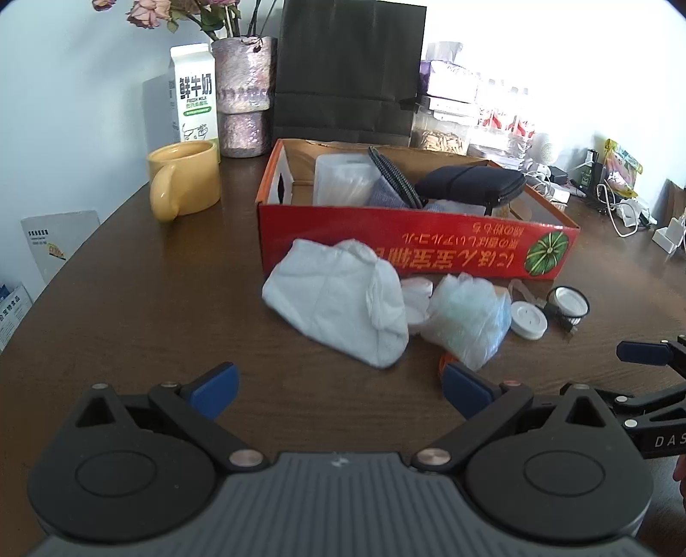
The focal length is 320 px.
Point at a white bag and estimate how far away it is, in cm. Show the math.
Position in the image: (341, 294)
Edge pixels: (321, 342), (369, 247)
Size in pixels = √((369 - 321)² + (342 - 247)²) = 106 px
True size ≈ 7.9 cm
Depth = focal length · true size / size in pixels = 320 · 7.9 / 106 = 23.8 cm
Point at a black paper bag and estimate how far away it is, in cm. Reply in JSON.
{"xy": [348, 57], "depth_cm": 45.8}
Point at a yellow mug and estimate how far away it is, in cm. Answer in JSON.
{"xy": [184, 171], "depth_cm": 33.0}
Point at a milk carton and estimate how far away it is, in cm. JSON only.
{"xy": [191, 68], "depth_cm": 39.9}
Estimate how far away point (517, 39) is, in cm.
48.2
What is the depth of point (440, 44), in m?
0.47
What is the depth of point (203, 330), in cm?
22.5
